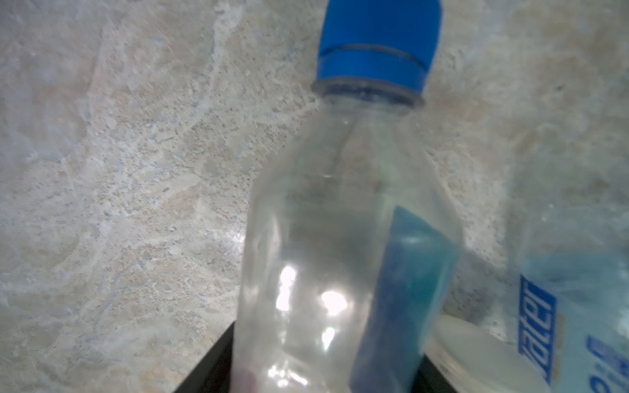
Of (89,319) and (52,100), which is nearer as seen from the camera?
(52,100)

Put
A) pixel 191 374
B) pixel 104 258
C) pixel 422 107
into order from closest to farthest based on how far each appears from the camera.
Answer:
pixel 191 374 → pixel 422 107 → pixel 104 258

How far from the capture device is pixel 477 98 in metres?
0.084

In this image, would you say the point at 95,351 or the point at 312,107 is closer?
the point at 312,107

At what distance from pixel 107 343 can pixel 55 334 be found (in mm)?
35

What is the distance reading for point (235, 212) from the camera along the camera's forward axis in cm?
10.5

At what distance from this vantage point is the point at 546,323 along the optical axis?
79 millimetres

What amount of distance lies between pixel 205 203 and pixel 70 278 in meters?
0.095

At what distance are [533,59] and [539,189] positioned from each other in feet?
0.151

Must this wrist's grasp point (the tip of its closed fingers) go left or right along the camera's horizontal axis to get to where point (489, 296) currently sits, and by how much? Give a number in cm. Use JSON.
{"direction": "right", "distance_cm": 8.3}

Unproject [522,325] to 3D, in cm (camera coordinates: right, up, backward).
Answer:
(8.6, -4.7, -8.9)

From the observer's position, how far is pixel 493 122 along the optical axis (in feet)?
0.281

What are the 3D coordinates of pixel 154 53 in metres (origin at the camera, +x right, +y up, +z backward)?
(-0.065, 0.059, -0.093)

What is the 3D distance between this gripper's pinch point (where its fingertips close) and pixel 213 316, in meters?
0.058

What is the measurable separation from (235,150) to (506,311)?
0.467 feet

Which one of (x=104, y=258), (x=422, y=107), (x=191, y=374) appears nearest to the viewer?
(x=191, y=374)

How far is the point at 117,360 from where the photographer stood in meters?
0.134

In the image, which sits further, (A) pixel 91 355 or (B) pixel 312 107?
(A) pixel 91 355

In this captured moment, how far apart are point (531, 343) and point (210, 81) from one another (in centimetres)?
16.3

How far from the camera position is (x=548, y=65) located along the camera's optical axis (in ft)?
0.262

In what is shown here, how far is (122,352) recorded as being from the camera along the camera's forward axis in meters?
0.132

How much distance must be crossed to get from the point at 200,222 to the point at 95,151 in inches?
2.30

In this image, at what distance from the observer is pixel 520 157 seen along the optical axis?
87 millimetres

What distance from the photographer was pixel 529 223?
0.303ft

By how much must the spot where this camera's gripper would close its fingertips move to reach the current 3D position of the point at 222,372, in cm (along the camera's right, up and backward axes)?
(-2.6, 0.2, 2.7)

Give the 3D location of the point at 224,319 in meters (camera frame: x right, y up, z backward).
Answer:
(-0.046, -0.059, -0.119)

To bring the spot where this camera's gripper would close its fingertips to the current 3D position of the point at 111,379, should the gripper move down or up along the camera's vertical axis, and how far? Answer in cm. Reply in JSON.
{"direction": "down", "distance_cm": 5.3}
